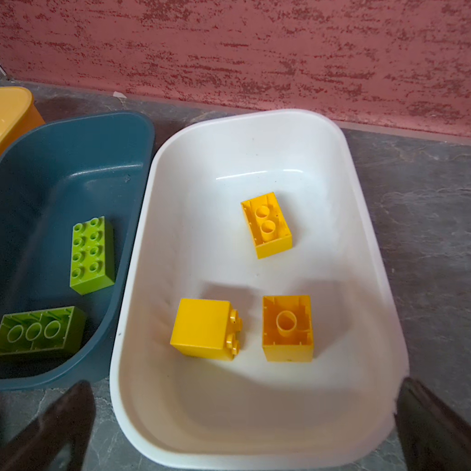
the teal tub near (21, 243) forward separation from fingertips along the gripper's axis: 8.3 inches
gripper tip distance to the white tub near (257, 428): 5.2 inches
the teal tub near (21, 243) lateral offset relative to the gripper: left by 8.6 inches
